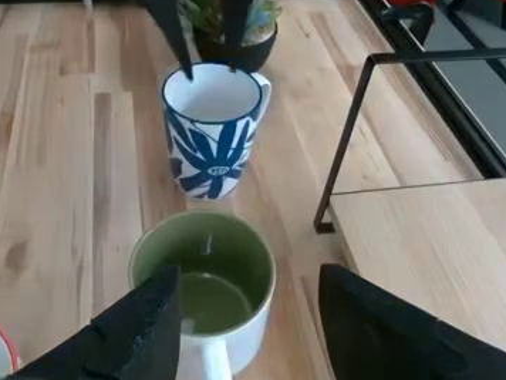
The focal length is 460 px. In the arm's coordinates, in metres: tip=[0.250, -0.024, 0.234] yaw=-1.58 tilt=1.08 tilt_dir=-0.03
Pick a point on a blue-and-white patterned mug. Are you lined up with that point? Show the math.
Blue-and-white patterned mug: pixel (216, 104)
Going straight down, the gripper lands: below the image
Error right in the image ≈ 0.000 m
Error up in the image ≈ 0.280 m
Image right, in the arm's axes = (cos(yaw), sin(yaw)) = (cos(-1.58), sin(-1.58)) = (-0.009, -1.000)
Image up, in the arm's axes = (-sin(yaw), cos(yaw)) = (1.000, -0.009)
Move = error right * image right + error up * image up = 0.000 * (-0.009, -1.000) + 0.280 * (1.000, -0.009) = (0.280, -0.003) m
New position = tip + move = (0.250, -0.024) + (0.280, -0.003) = (0.530, -0.027) m
Distance to move = sqrt(0.280^2 + (-0.003)^2) = 0.280 m
Lined up (within 0.02 m)? 0.280 >= 0.02, so no
